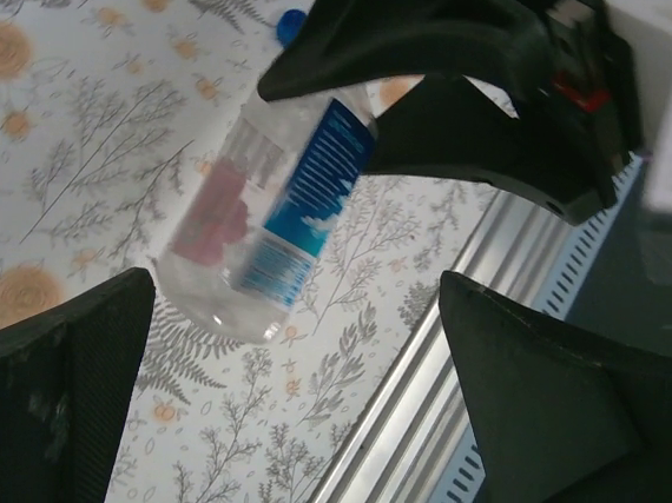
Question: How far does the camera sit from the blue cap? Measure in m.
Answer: 0.372 meters

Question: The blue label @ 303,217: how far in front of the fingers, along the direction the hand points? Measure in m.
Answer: 0.045 meters

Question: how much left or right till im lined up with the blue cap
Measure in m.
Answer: left by 0.008 meters

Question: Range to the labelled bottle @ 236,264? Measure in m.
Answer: 0.184 meters

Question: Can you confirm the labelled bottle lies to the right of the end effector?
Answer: no

